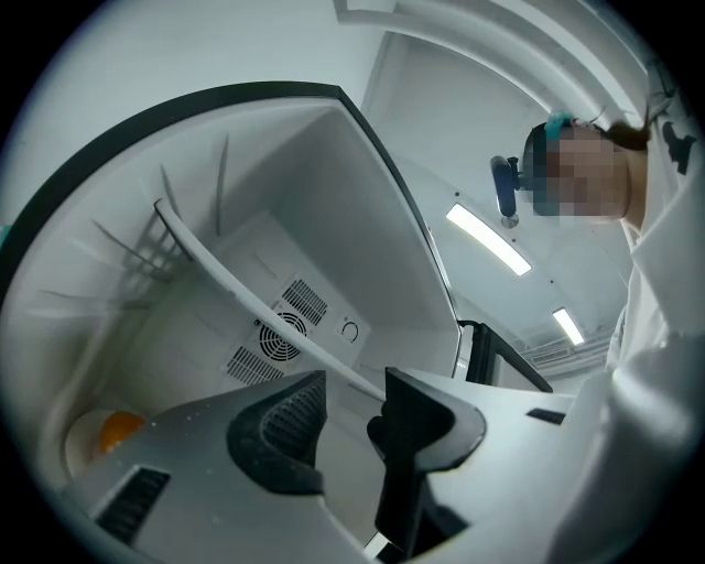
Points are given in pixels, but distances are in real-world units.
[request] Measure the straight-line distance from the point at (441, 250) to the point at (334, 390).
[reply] About 260.1 cm.
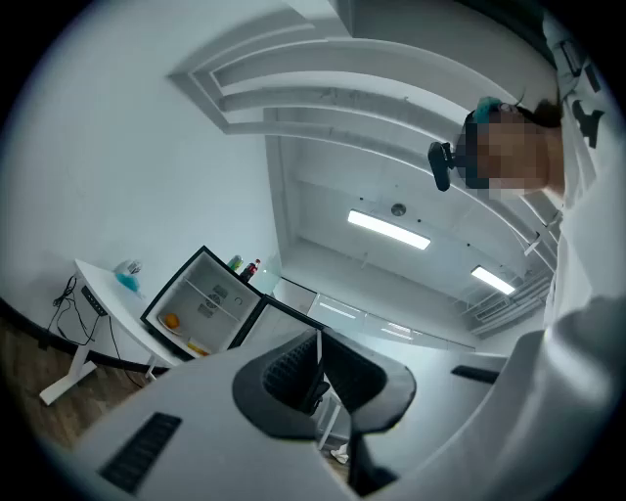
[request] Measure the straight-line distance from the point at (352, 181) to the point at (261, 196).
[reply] About 134.1 cm.
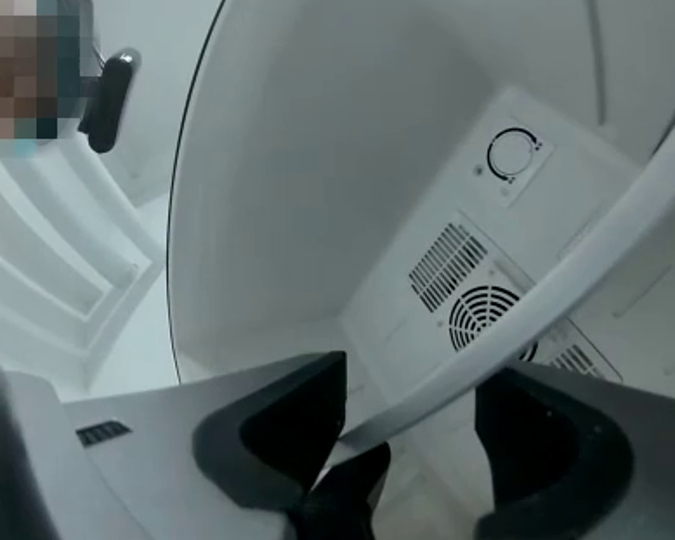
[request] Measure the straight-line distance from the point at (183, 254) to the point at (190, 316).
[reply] About 7.8 cm.
